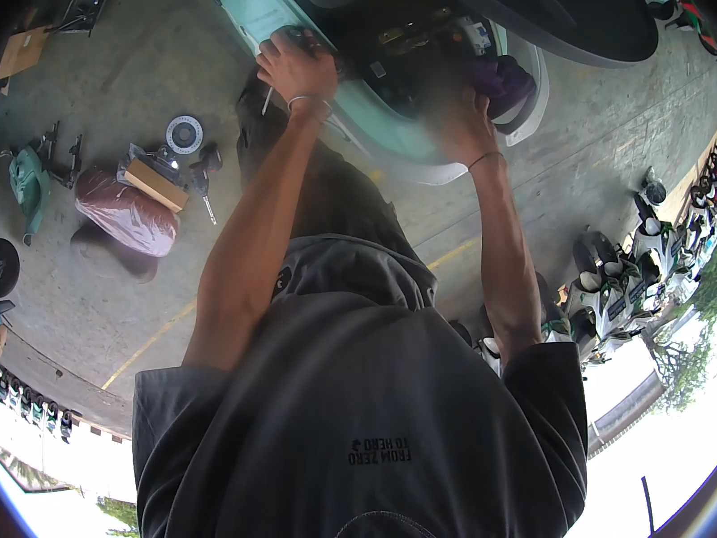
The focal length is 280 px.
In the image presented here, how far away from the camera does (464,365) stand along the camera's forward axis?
24.7 centimetres

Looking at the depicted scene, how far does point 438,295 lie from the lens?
2072 mm

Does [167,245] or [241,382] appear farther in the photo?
[167,245]

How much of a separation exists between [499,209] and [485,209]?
20 mm

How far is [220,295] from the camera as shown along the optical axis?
0.732 feet

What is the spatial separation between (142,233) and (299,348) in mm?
1263

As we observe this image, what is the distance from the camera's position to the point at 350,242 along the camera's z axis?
1.367ft

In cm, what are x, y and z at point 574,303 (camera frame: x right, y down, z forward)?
(226.8, 37.1, 224.1)

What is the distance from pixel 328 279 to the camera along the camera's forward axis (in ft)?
1.26

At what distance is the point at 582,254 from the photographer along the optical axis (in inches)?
85.89

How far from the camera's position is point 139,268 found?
1.28 m

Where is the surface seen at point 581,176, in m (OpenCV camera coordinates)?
(1.844, -0.763, 1.635)

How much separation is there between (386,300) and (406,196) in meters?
1.17

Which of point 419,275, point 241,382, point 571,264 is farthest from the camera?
point 571,264

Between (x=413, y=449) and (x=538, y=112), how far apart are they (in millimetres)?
517

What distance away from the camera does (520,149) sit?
4.288ft

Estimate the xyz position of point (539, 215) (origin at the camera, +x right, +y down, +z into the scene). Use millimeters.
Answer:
(1445, -426, 1832)

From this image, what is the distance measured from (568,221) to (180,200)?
2938 millimetres

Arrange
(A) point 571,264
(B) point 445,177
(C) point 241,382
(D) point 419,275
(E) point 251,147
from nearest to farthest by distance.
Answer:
(C) point 241,382, (B) point 445,177, (D) point 419,275, (E) point 251,147, (A) point 571,264

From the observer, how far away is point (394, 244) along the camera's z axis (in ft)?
1.64

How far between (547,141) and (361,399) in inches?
73.23

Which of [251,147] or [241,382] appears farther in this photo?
[251,147]
